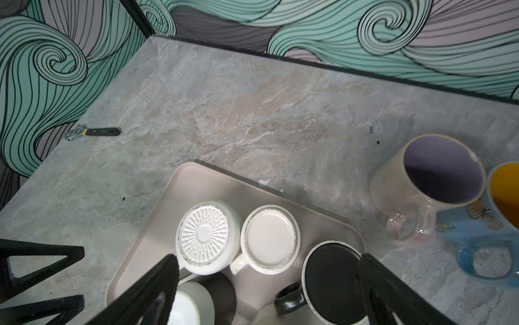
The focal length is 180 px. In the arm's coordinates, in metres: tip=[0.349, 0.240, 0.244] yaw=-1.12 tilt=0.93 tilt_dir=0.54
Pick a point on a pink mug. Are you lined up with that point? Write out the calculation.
Pink mug: at (438, 168)
Where the gripper would land if lowered vertically: (280, 258)
Error right in the picture ≈ 0.236 m
Error up in the picture ≈ 0.109 m
Picture right, in the arm's axes = (cos(yaw), sin(yaw)) = (cos(-1.12), sin(-1.12)) = (0.436, -0.900)
Picture up, in the arm's axes = (-sin(yaw), cos(yaw)) = (0.900, 0.436)
Move = error right × picture right + error up × picture up = 0.236 × (0.436, -0.900) + 0.109 × (0.900, 0.436) = (0.201, -0.165) m
Goal = tip + move = (0.349, 0.240) + (0.201, -0.165) = (0.550, 0.075) m
Length of the move = √(0.201² + (-0.165)²) = 0.260 m
Lined up (within 0.02 m)? 0.260 ≥ 0.02, so no
